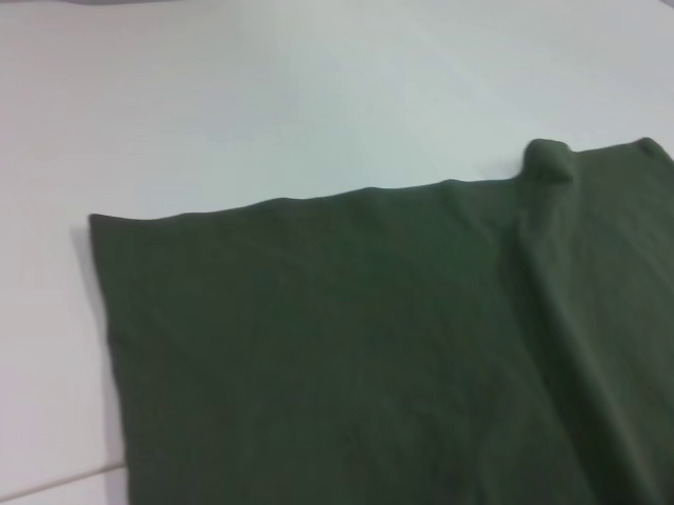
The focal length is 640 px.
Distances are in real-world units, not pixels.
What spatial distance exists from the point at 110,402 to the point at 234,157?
24.0 centimetres

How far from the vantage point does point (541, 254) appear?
43.9 centimetres

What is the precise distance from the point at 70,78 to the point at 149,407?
37.2cm

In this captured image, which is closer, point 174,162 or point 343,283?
point 343,283

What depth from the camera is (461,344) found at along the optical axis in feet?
1.255

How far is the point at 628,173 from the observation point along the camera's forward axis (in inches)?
21.36

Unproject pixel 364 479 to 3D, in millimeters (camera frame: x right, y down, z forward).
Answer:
(17, 108, 312)

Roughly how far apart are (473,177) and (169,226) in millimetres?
245

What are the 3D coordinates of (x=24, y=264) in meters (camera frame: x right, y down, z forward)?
(-0.190, 0.005, 0.402)

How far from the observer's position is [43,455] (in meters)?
0.308

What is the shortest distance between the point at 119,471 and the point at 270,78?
1.369 ft

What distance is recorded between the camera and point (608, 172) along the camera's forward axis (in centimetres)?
54.1

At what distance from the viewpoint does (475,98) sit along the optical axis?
627 mm

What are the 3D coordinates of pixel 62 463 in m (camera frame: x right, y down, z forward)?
(-0.126, 0.098, 0.306)

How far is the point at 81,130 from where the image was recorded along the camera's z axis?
521 mm

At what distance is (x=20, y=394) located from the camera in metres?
0.332

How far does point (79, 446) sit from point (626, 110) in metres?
0.573

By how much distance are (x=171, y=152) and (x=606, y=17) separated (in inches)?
24.19

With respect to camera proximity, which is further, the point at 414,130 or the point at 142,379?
the point at 414,130

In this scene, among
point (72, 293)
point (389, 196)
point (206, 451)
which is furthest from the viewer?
point (389, 196)

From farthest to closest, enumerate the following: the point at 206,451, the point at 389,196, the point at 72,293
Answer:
the point at 389,196
the point at 72,293
the point at 206,451

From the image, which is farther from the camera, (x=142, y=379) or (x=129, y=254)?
(x=129, y=254)

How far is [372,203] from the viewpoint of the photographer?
0.479 metres
